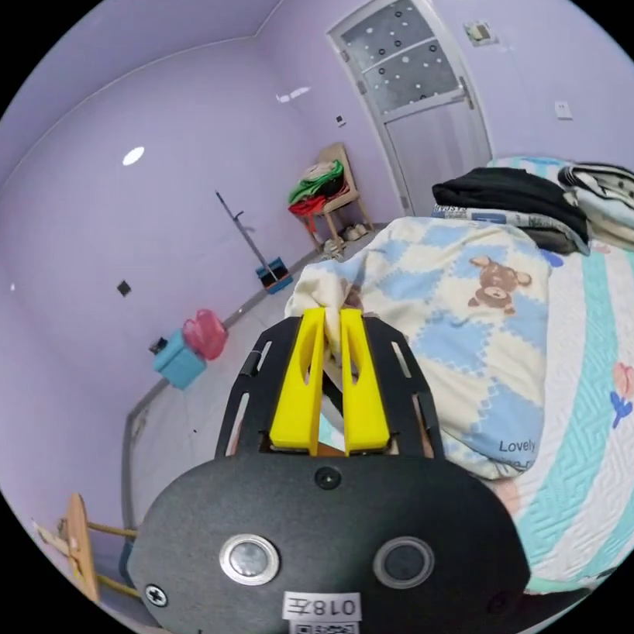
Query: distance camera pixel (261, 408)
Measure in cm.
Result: Maybe 7.3 centimeters.
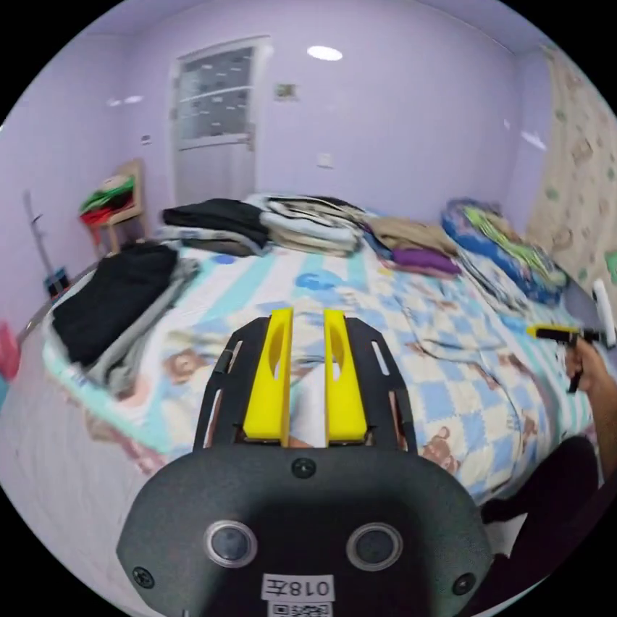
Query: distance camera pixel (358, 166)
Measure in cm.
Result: Maybe 148.1 centimeters.
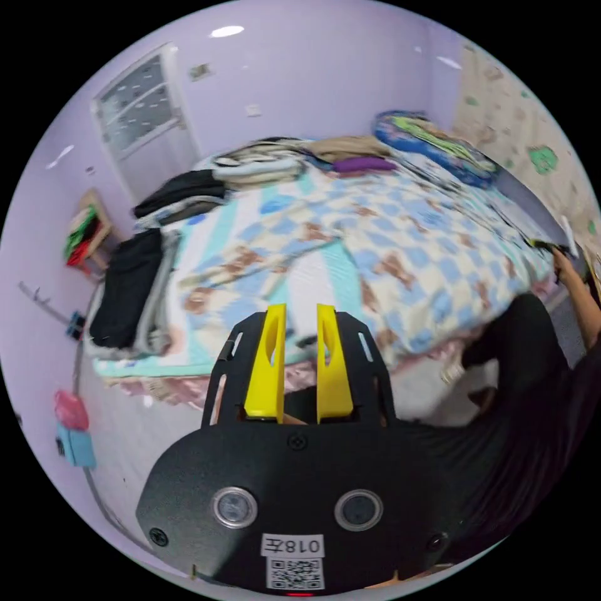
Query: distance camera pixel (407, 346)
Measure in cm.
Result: Maybe 32.1 centimeters.
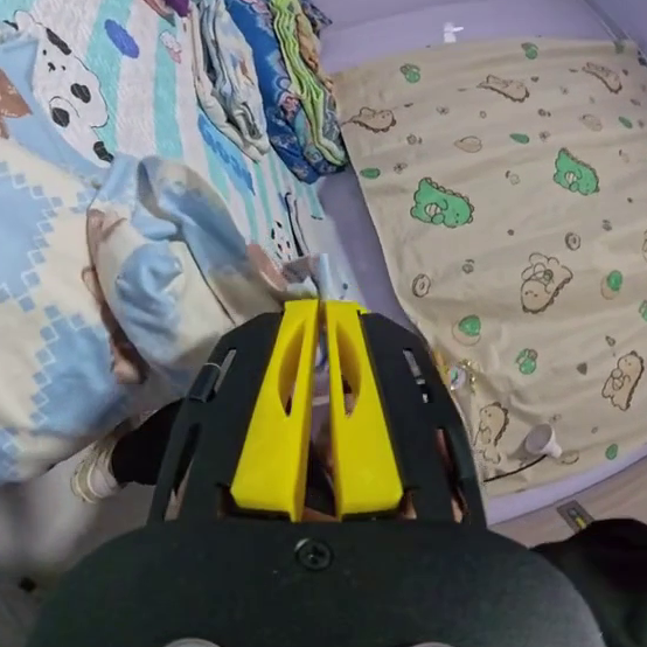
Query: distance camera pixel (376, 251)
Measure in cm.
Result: Maybe 151.0 centimeters.
